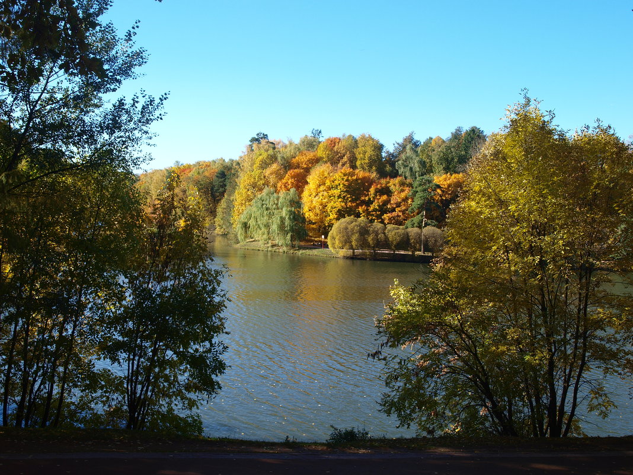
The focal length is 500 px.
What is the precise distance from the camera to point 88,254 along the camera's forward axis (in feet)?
34.1

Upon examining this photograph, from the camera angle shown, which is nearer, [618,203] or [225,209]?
[618,203]

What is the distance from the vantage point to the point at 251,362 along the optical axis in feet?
60.8

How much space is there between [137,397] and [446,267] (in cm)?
786

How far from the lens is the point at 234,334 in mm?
22047

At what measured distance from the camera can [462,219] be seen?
461 inches

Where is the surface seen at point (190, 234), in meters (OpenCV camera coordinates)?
(-3.06, -0.07, 12.24)

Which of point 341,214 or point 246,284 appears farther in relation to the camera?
point 341,214

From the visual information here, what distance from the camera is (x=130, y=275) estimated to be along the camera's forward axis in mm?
11539

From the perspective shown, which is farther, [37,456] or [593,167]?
[593,167]

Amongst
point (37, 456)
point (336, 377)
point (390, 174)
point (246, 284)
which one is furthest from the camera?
point (390, 174)

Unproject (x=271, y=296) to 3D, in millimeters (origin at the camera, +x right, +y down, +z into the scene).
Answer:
(-2757, 3651, 31078)

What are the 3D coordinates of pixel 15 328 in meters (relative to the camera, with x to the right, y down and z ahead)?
(-6.26, 1.90, 10.48)

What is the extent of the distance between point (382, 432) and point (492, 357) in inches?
169

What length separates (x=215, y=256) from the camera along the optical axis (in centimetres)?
4962

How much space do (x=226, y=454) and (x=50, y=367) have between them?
5019 millimetres

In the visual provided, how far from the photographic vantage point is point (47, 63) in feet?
31.3

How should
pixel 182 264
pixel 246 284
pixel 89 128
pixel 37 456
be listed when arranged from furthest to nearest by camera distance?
pixel 246 284 > pixel 182 264 > pixel 89 128 > pixel 37 456

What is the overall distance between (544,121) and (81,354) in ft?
40.0

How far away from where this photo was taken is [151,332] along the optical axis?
10.7 meters

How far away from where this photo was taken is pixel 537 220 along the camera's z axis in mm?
10578

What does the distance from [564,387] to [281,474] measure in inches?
281

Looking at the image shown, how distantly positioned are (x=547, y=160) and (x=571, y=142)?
4.52 ft
